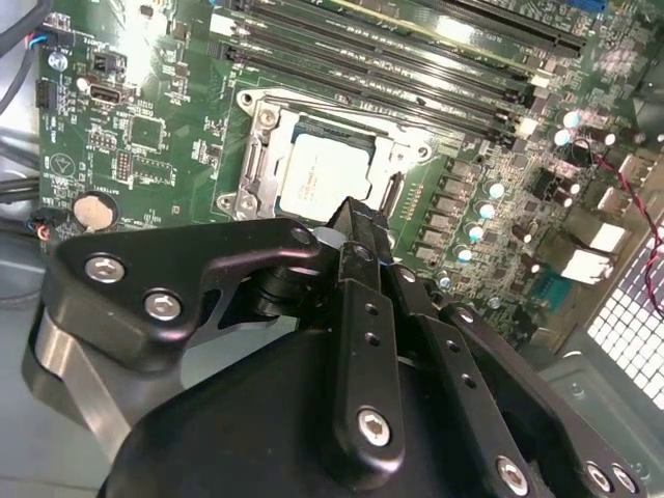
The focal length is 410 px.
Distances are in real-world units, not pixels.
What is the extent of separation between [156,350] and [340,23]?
17.4cm

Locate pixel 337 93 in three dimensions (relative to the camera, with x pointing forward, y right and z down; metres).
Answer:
(0.205, 0.004, -0.076)

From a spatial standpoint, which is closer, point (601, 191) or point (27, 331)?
point (27, 331)

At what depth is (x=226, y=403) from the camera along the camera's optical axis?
0.214 feet

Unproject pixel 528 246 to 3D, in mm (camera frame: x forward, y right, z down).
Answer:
(249, 121, 0)

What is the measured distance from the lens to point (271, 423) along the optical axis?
6.6 centimetres

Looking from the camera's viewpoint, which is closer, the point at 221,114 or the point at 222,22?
the point at 222,22

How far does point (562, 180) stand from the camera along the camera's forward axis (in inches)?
8.74

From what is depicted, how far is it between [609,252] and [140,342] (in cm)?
24.2

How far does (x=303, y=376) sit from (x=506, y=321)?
0.233 metres

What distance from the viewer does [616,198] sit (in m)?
0.222

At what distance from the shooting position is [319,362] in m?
0.083

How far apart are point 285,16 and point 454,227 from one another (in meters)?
0.144

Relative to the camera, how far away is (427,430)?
78 millimetres

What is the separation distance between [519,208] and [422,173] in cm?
6.3

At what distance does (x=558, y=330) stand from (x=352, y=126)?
176 millimetres

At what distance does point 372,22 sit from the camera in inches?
7.49

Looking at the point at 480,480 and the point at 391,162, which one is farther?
the point at 391,162

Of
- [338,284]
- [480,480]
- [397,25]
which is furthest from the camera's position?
[397,25]

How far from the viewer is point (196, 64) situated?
19.7cm

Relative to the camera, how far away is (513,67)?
189 mm

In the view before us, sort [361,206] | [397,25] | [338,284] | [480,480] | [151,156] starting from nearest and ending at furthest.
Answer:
[480,480] < [338,284] < [361,206] < [397,25] < [151,156]

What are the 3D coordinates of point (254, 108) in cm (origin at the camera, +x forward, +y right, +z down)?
(20.4, -3.8, -6.9)
